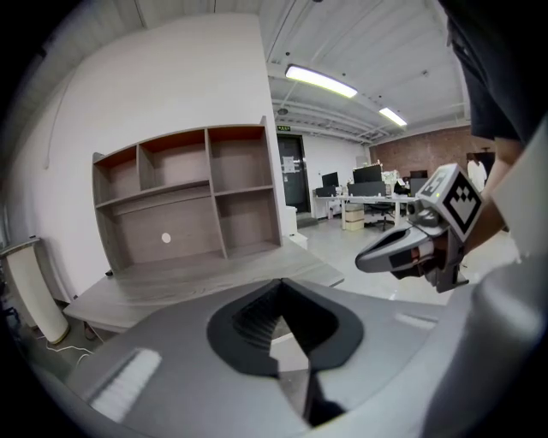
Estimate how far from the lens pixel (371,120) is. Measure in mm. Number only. 2612
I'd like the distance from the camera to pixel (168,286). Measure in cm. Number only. 32.4
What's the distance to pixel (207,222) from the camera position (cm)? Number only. 58.8
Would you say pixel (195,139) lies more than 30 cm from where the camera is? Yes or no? yes
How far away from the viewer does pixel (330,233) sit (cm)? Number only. 260.9
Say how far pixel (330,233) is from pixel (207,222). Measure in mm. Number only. 2533
